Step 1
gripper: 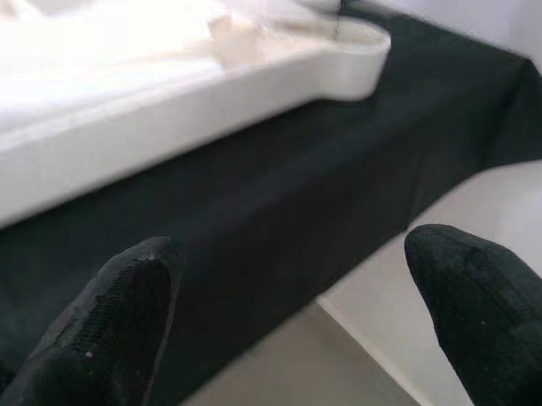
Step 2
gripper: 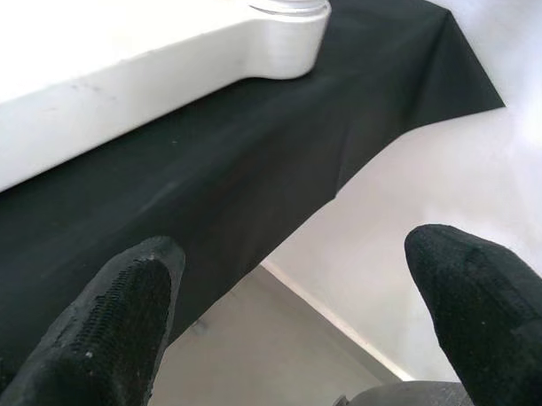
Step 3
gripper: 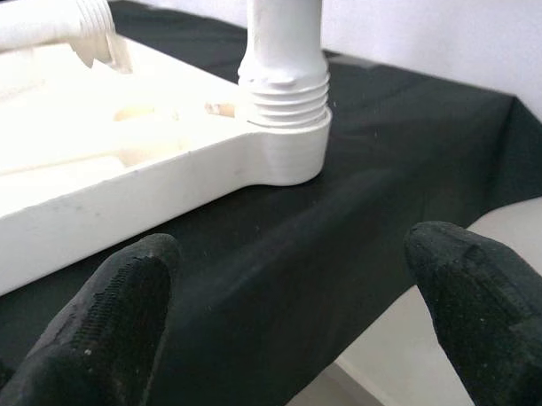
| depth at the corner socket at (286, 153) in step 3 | 0.20 metres |
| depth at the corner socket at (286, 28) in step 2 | 0.22 metres |
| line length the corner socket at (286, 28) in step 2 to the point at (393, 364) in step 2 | 0.89 metres |
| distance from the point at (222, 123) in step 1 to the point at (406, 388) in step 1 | 0.82 metres |
